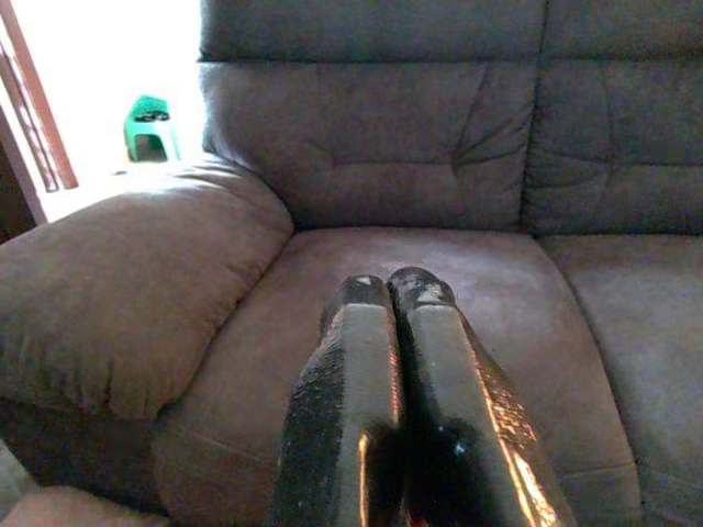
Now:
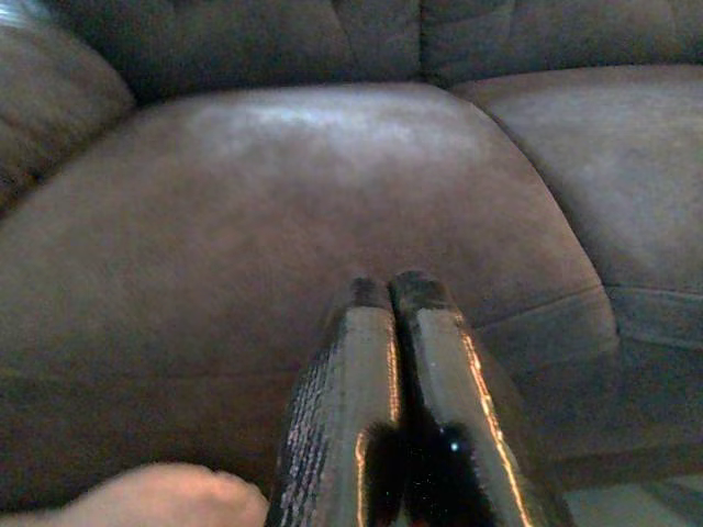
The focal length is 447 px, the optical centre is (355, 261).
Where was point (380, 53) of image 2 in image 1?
[486, 208]
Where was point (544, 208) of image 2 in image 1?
[594, 390]
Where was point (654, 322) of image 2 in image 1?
[674, 504]
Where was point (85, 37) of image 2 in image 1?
[269, 183]
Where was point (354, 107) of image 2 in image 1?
[459, 270]
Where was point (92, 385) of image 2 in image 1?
[271, 467]
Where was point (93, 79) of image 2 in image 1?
[273, 218]
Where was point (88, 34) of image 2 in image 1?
[272, 181]
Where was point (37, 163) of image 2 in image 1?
[242, 294]
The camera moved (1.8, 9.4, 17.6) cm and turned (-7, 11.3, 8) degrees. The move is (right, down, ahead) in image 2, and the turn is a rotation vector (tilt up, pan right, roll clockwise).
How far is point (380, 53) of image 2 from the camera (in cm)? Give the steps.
Same point in image 1: (486, 208)
Lens distortion: small
With the camera's turn undone = (486, 208) rotated by (7, -11.3, -8) degrees = (384, 143)
Parallax in y = 143 - 53 = 90 px
Pixels from centre = 143 - 261 = -118 px
Depth = (focal length * move down - pixels from centre * move ahead) / parallax = (447 * 9.4 - (-118) * 17.6) / 90 = (4201.8 - (-2076.8)) / 90 = 6278.6 / 90 = 69.8 cm
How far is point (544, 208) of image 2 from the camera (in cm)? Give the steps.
Same point in image 1: (594, 390)
Lens distortion: small
With the camera's turn undone = (594, 390) rotated by (7, -11.3, -8) degrees = (497, 300)
Parallax in y = 300 - 208 = 92 px
Pixels from centre = 300 - 261 = 39 px
Depth = (focal length * move down - pixels from centre * move ahead) / parallax = (447 * 9.4 - 39 * 17.6) / 92 = (4201.8 - 686.4) / 92 = 3515.4 / 92 = 38.2 cm
